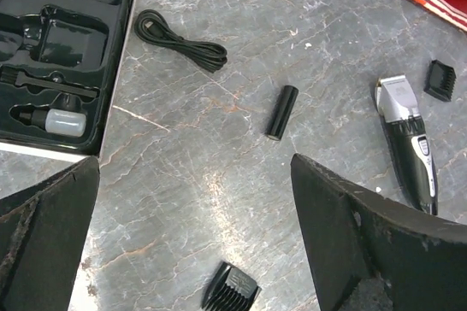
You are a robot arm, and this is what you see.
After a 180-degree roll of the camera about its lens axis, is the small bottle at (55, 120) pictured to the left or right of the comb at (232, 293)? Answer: Right.
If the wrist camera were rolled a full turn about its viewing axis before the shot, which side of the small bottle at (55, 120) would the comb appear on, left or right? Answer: Right.
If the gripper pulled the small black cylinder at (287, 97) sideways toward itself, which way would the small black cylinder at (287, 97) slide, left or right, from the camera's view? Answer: Left.
